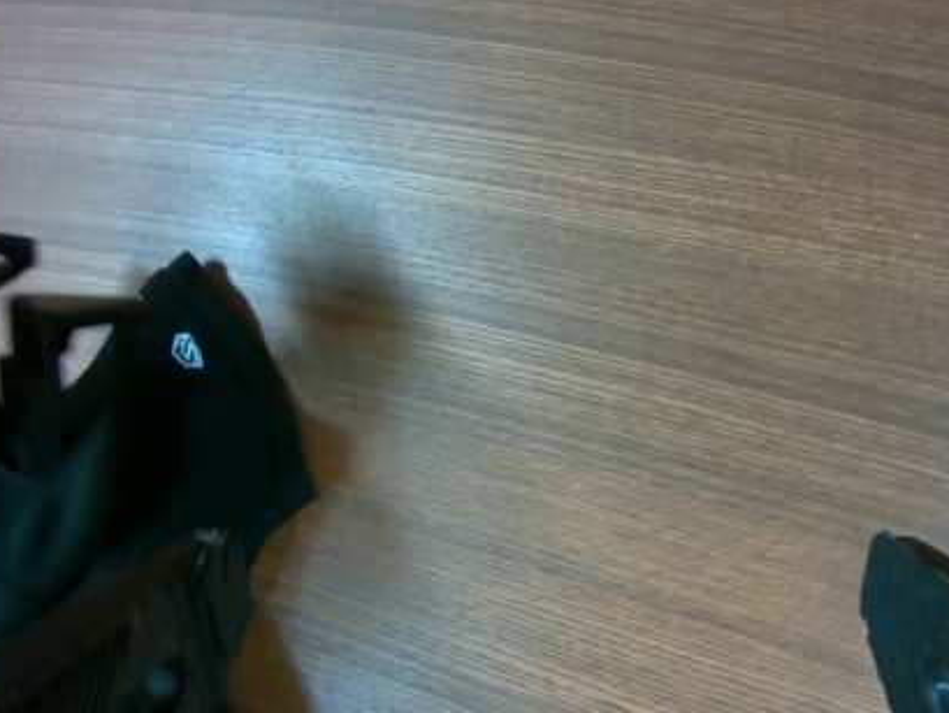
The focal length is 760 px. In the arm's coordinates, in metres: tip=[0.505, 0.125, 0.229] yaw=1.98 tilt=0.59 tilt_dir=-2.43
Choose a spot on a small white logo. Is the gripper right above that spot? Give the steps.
Small white logo: pixel (186, 351)
Going straight down, the gripper lands at: (663, 443)
Error right in the image ≈ -0.232 m
Error up in the image ≈ 0.041 m
Image right, in the arm's axes = (cos(yaw), sin(yaw)) = (cos(1.98), sin(1.98)) = (-0.398, 0.917)
Image up, in the arm's axes = (-sin(yaw), cos(yaw)) = (-0.917, -0.398)
Move = error right × image right + error up × image up = -0.232 × (-0.398, 0.917) + 0.041 × (-0.917, -0.398) = (0.055, -0.229) m
Target = tip + move = (0.505, 0.125) + (0.055, -0.229) = (0.560, -0.104) m
Distance to move = √(0.055² + (-0.229)²) = 0.236 m
Lined up (within 0.02 m)? 0.236 ≥ 0.02, so no
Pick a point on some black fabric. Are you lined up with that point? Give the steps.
Black fabric: pixel (182, 465)
Going straight down, the gripper lands at: (663, 443)
Error right in the image ≈ -0.239 m
Error up in the image ≈ -0.015 m
Image right, in the arm's axes = (cos(yaw), sin(yaw)) = (cos(1.98), sin(1.98)) = (-0.398, 0.917)
Image up, in the arm's axes = (-sin(yaw), cos(yaw)) = (-0.917, -0.398)
Move = error right × image right + error up × image up = -0.239 × (-0.398, 0.917) + (-0.015) × (-0.917, -0.398) = (0.109, -0.213) m
Target = tip + move = (0.505, 0.125) + (0.109, -0.213) = (0.614, -0.088) m
Distance to move = √(0.109² + (-0.213)²) = 0.239 m
Lined up (within 0.02 m)? 0.239 ≥ 0.02, so no
